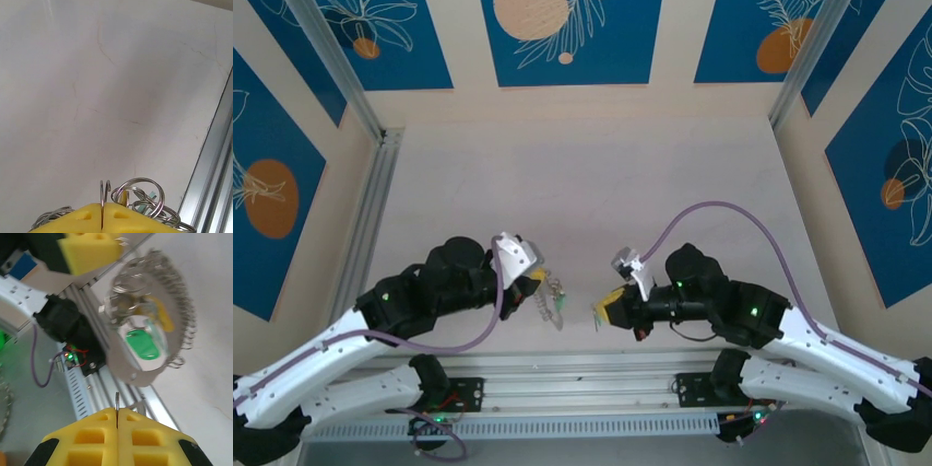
Q: Could you estimate how far point column 63, row 108 is from the camera?
1) 27.4 centimetres
2) 70.6 centimetres
3) 44.0 centimetres
4) 113.4 centimetres
A: 3
Q: Could you estimate how far point column 119, row 90 is from the camera?
1) 47.1 centimetres
2) 26.3 centimetres
3) 14.7 centimetres
4) 84.5 centimetres
A: 1
Q: how far away is point column 226, row 50 from the camera in this shot
1) 261.6 centimetres
2) 120.1 centimetres
3) 55.2 centimetres
A: 3
Q: Need depth of point column 160, row 52 from the camera.
1) 114.2 centimetres
2) 25.6 centimetres
3) 54.0 centimetres
A: 3
Q: please estimate depth for point column 68, row 64
1) 98.6 centimetres
2) 13.6 centimetres
3) 50.9 centimetres
4) 26.3 centimetres
A: 3
Q: Can you tell me which is farther away, point column 107, row 25 or point column 65, row 128?
1) point column 65, row 128
2) point column 107, row 25
A: 2
